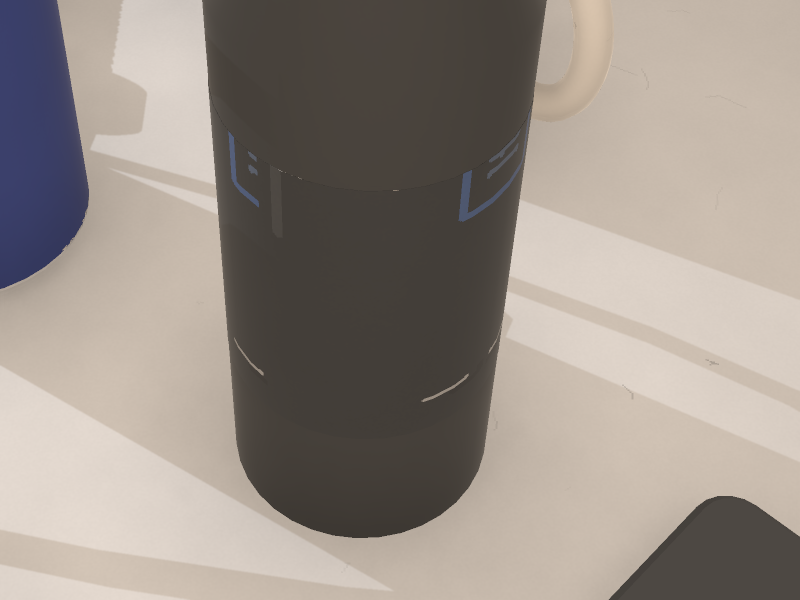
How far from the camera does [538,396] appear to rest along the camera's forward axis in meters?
0.385

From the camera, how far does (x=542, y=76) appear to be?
0.459 metres

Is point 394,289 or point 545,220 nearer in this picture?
point 394,289

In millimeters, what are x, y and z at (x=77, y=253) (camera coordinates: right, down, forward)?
(-84, -12, 409)

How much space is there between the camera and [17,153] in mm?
367

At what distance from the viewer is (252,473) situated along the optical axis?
14.23 inches

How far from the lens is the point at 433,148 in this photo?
0.264 meters

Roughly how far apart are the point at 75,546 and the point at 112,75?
15.6cm

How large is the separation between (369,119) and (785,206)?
206 millimetres

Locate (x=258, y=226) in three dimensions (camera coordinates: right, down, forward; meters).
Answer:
(-0.026, -0.014, 0.287)

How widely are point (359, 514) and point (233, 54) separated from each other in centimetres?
12.8

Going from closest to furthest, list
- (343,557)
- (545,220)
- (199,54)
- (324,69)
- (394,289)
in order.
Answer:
(324,69) → (394,289) → (343,557) → (545,220) → (199,54)

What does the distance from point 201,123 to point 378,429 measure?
0.149m

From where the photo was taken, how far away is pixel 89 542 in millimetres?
354

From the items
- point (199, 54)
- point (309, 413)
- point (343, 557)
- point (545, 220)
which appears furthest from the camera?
point (199, 54)

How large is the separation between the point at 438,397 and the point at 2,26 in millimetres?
125

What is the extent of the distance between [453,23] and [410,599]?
0.489ft

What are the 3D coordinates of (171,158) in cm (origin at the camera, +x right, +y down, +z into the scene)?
(-6.3, -3.9, 43.2)

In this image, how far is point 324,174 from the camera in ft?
0.878

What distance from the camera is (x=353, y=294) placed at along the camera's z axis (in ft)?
0.954

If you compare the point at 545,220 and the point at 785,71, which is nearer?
the point at 545,220

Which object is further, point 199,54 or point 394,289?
point 199,54

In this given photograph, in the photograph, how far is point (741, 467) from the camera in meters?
0.374
